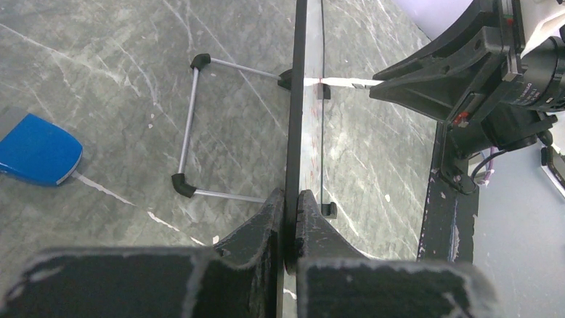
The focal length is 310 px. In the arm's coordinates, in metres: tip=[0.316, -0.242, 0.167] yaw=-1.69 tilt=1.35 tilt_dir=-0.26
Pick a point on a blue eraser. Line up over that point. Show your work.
Blue eraser: pixel (41, 149)
Spot straight below the gripper: (200, 242)
Offset right in the image ≈ -0.126 m
Offset up in the image ≈ 0.049 m
Image right, in the arm's axes = (cos(yaw), sin(yaw)) = (cos(-1.69), sin(-1.69)) = (-0.119, -0.993)
Image up, in the arm's axes = (-sin(yaw), cos(yaw)) = (0.993, -0.119)
Move = offset right × image right + offset up × image up = -0.126 × (-0.119, -0.993) + 0.049 × (0.993, -0.119) = (0.064, 0.119) m
Goal = tip + move = (0.316, -0.242) + (0.064, 0.119) = (0.380, -0.123) m
Length of the move = √(0.064² + 0.119²) = 0.135 m
Lined up before the move (within 0.02 m)? 0.135 ≥ 0.02, so no
